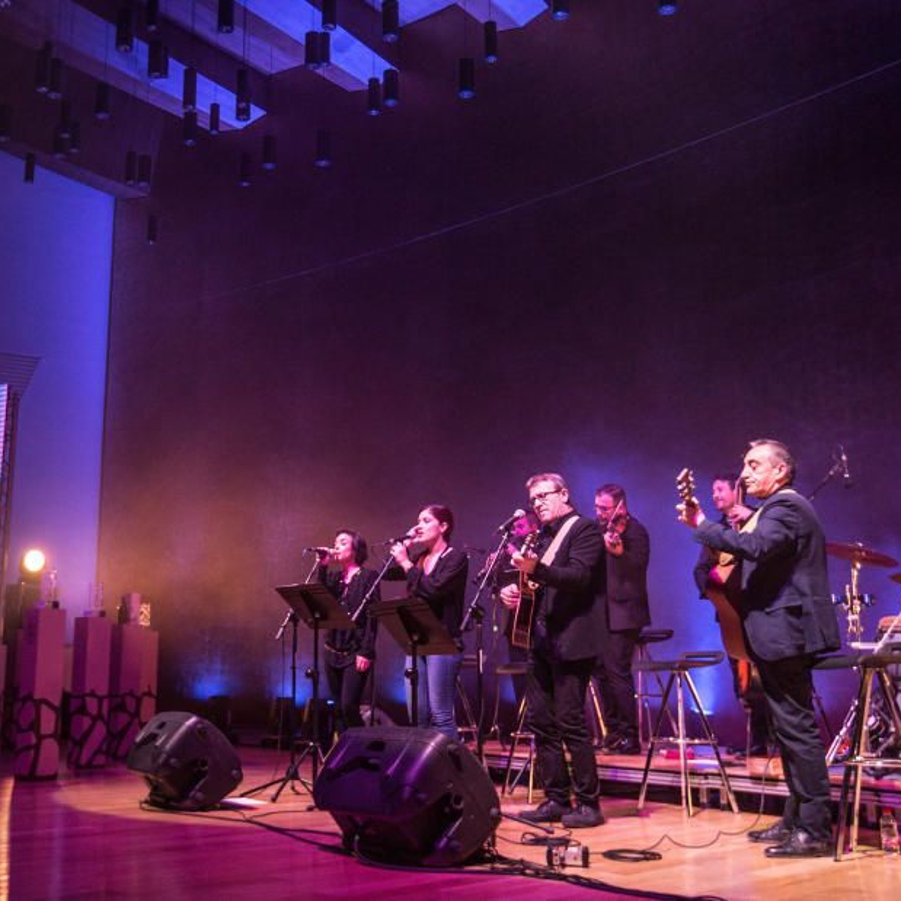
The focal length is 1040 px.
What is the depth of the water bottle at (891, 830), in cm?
405.9
